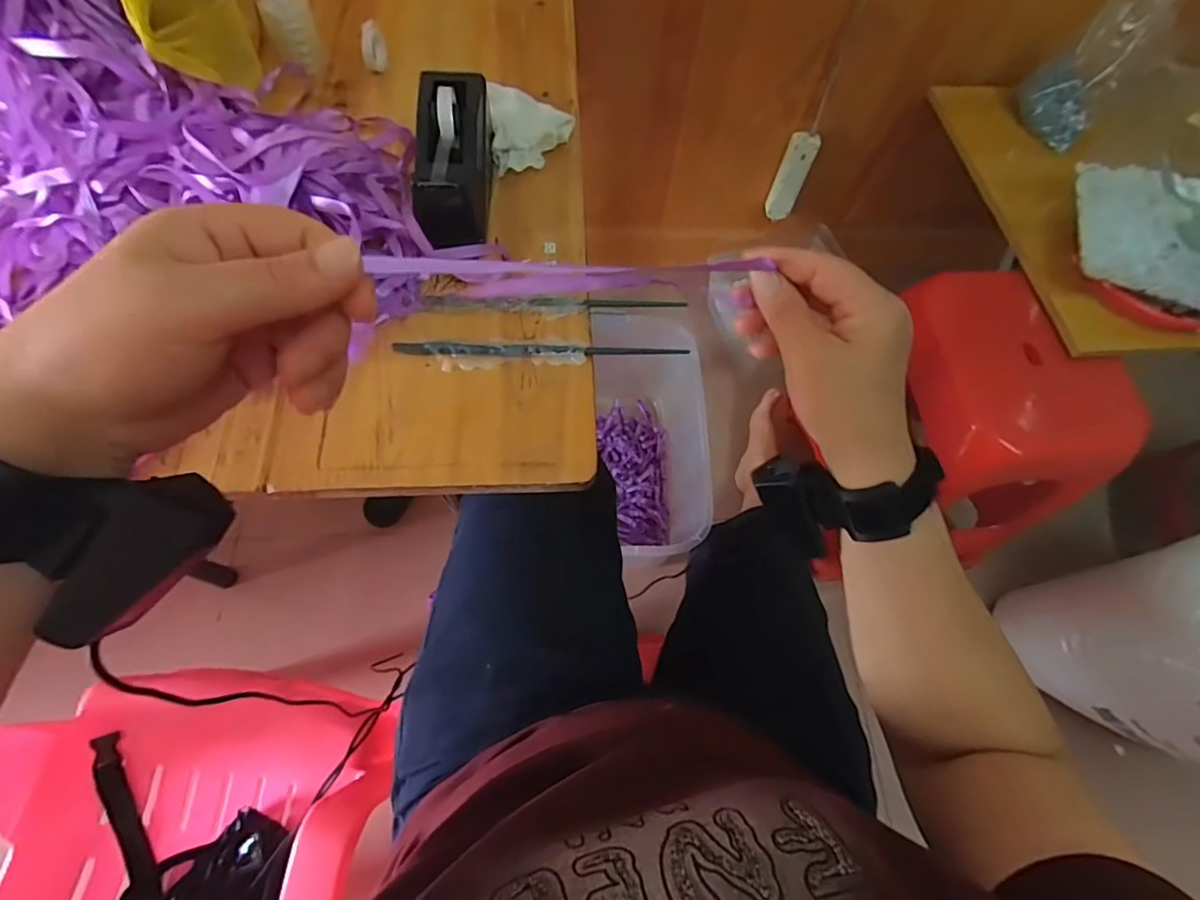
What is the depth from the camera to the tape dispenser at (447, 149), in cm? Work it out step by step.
Edge pixels: (455, 71), (448, 248)
Actual size across the view ≈ 15.5 cm
Size in the image = sqrt((455 - 448)^2 + (248 - 71)^2) = 177 px
Focal length ≈ 550 px
Depth = focal length * actual size / size in the image = 550 * 15.5 / 177 = 48.2 cm
